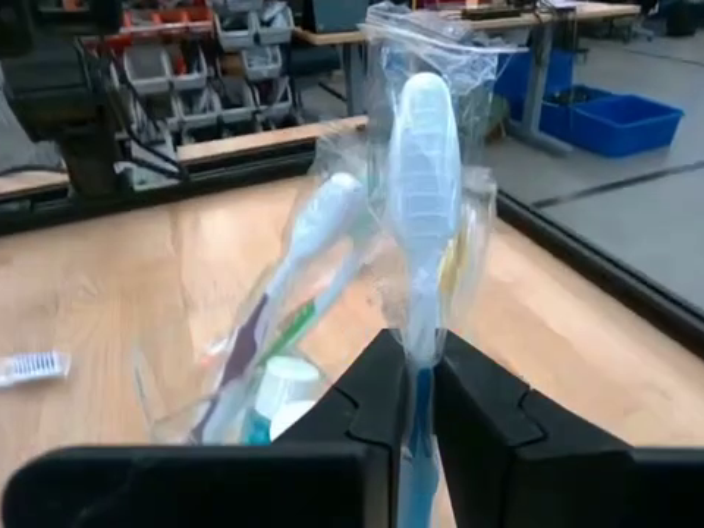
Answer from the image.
depth difference (point (355, 87) farther than point (75, 264)): 201.4 cm
depth difference (point (122, 310) farther than point (408, 377)): 29.0 cm
depth difference (point (693, 275) farther than point (345, 412)): 165.2 cm
point (172, 188) z-depth: 52.6 cm
distance from point (408, 377) to point (122, 310): 34.6 cm
